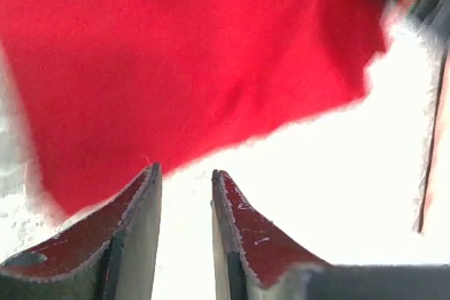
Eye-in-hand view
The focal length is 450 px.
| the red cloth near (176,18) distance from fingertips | 13cm |
